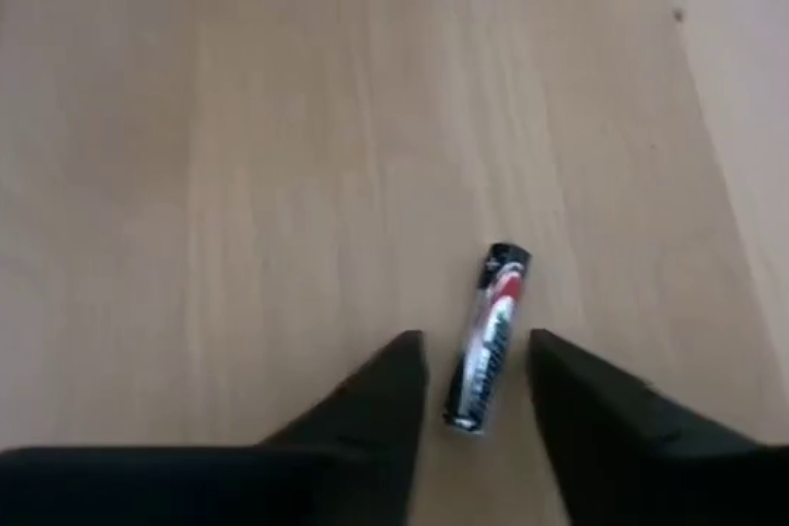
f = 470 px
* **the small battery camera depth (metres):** 0.101
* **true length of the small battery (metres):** 0.040
